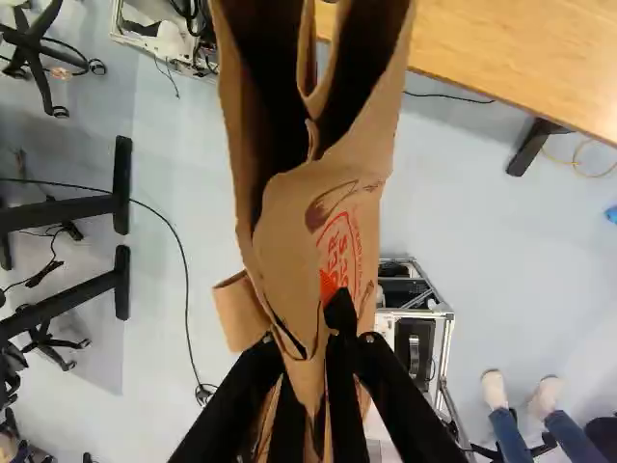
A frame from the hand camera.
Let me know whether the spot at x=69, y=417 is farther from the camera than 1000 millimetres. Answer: Yes
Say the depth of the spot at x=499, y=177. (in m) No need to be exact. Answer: It's about 1.04 metres away.
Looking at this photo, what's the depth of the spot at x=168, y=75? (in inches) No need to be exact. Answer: About 43 inches from the camera.
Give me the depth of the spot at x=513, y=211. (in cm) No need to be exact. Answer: The camera is 108 centimetres from the spot at x=513, y=211.
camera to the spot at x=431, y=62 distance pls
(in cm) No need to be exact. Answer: Looks like 40 centimetres.
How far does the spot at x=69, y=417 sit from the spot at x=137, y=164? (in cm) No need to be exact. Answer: 283 centimetres or so.
